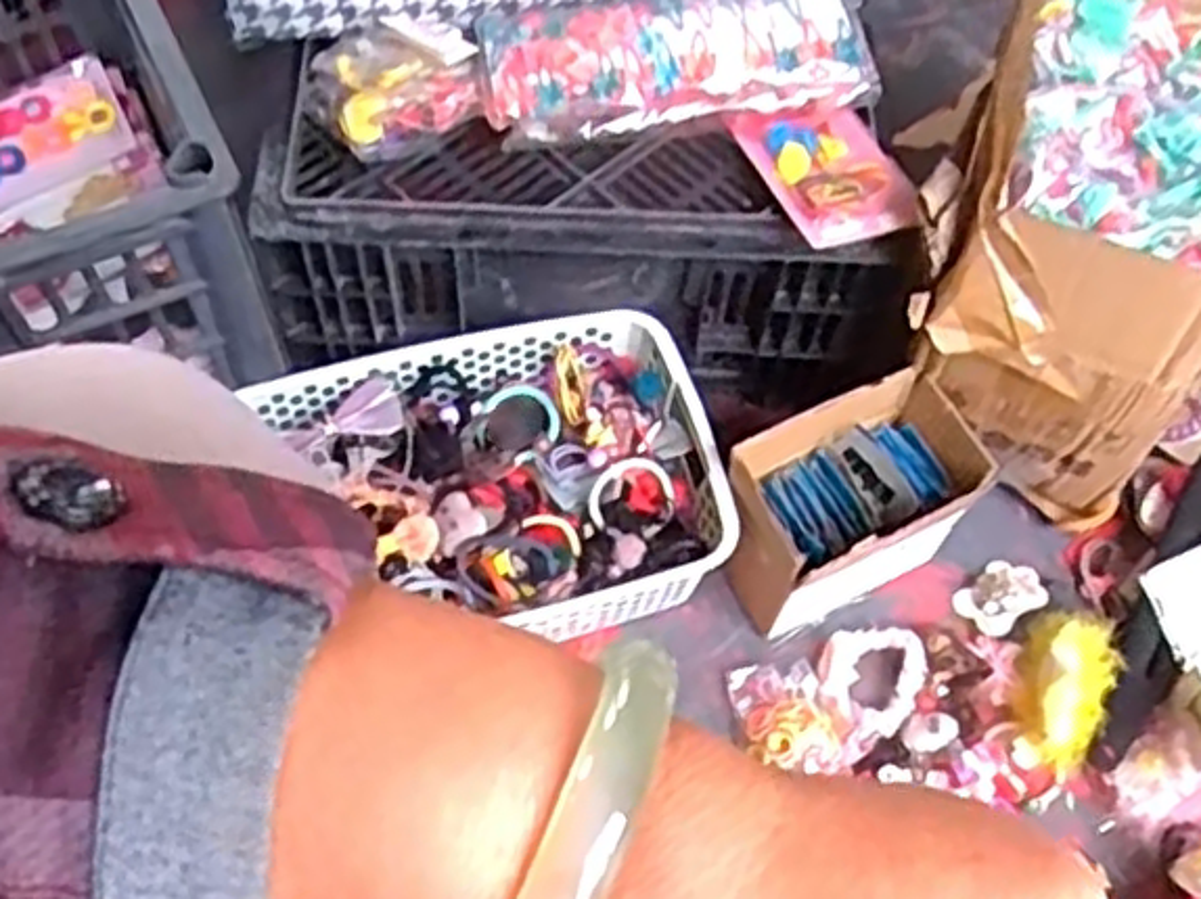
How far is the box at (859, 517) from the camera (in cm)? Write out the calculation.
Edges: (726, 575), (977, 439)
True size ~ 18.0 cm
Size in the image = sqrt((977 - 726)**2 + (575 - 439)**2) = 285 px
Focal length ~ 1200 px
Distance = focal length * true size / size in the image = 1200 * 18.0 / 285 = 75.8 cm
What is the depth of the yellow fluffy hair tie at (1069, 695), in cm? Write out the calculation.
Edges: (1091, 612), (1040, 763)
True size ~ 9.9 cm
Size in the image = sqrt((1091 - 1040)**2 + (763 - 612)**2) = 159 px
Distance = focal length * true size / size in the image = 1200 * 9.9 / 159 = 74.7 cm
